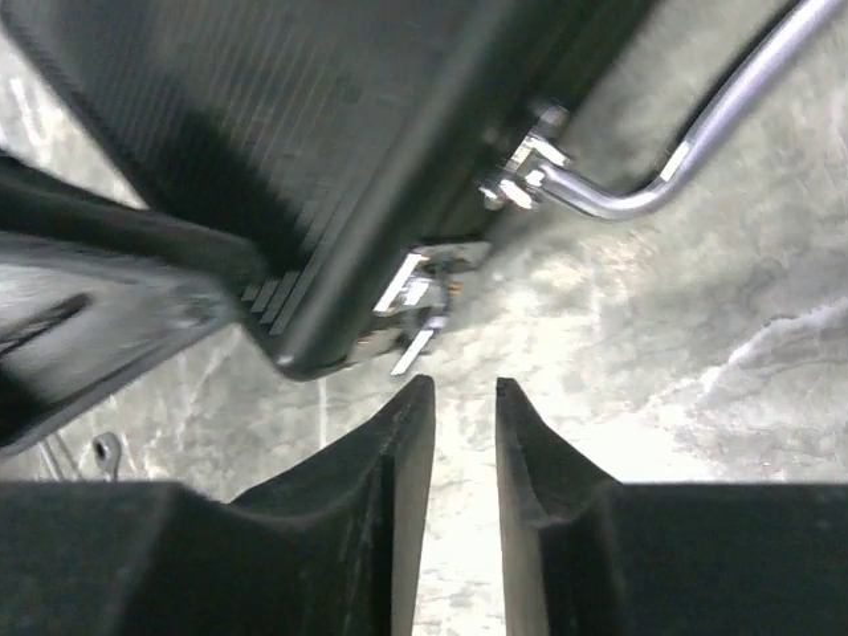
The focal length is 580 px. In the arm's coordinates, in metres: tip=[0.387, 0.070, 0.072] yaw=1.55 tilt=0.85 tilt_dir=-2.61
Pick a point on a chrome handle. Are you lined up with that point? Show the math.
Chrome handle: at (550, 179)
Spot straight below the gripper: (558, 343)
Error right in the image ≈ 0.010 m
Error up in the image ≈ 0.054 m
Image right, in the arm's axes = (cos(yaw), sin(yaw)) = (cos(1.55), sin(1.55)) = (0.021, 1.000)
Image up, in the arm's axes = (-sin(yaw), cos(yaw)) = (-1.000, 0.021)
Move = error right × image right + error up × image up = 0.010 × (0.021, 1.000) + 0.054 × (-1.000, 0.021) = (-0.054, 0.011) m
Goal = tip + move = (0.387, 0.070) + (-0.054, 0.011) = (0.333, 0.081) m
Length of the move = √((-0.054)² + 0.011²) = 0.055 m
Lined up (within 0.02 m)? 0.055 ≥ 0.02, so no
